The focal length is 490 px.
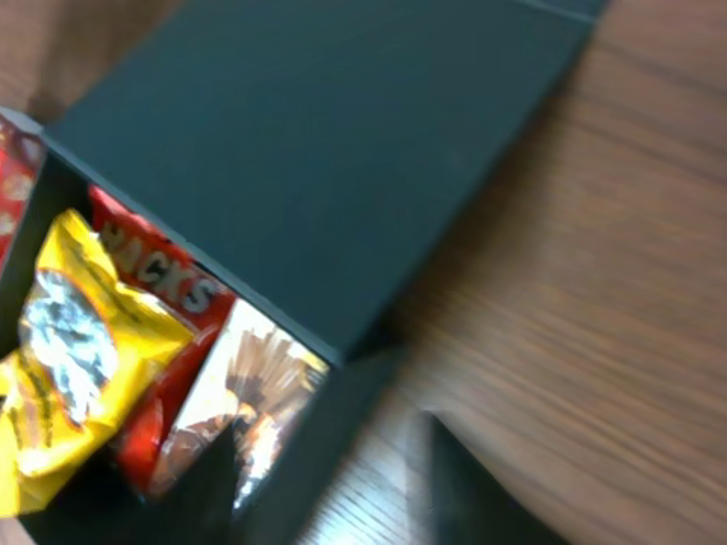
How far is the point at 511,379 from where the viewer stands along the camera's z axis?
22.9 cm

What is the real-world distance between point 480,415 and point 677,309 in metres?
0.09

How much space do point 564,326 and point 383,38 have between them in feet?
0.51

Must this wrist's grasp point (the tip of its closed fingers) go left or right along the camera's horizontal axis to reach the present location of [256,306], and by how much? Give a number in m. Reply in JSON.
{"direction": "left", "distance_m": 0.034}

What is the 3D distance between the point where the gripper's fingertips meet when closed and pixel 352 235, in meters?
0.11

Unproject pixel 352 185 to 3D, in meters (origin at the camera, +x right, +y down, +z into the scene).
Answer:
(-0.005, -0.035, 0.199)

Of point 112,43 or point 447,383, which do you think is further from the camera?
point 112,43

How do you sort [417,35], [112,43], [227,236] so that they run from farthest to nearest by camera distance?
[112,43]
[417,35]
[227,236]

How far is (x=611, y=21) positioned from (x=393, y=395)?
196mm

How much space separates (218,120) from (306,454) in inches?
6.13

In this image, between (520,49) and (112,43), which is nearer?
(520,49)

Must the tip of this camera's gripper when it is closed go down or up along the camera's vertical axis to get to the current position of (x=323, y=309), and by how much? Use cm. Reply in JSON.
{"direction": "up", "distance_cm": 2.1}

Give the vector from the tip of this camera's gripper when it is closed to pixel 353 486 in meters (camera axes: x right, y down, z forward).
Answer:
(0.002, 0.078, 0.163)

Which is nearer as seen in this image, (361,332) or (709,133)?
(361,332)

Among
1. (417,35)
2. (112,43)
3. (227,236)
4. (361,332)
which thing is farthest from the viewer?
(112,43)

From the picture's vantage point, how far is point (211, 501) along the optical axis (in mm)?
87

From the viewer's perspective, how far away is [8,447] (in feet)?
0.82

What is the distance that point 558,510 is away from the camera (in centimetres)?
22.0

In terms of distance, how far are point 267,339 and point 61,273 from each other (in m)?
0.12

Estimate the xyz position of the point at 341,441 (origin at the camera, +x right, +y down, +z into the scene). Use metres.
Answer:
(-0.011, 0.084, 0.245)

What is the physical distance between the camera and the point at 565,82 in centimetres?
22.3

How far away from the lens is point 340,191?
199 mm

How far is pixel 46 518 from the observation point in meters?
0.25

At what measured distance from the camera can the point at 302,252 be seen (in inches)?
7.50

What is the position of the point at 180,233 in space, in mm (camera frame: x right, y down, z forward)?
(-77, -16, 203)

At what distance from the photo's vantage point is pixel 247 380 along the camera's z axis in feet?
0.81

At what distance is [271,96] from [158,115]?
0.190 ft
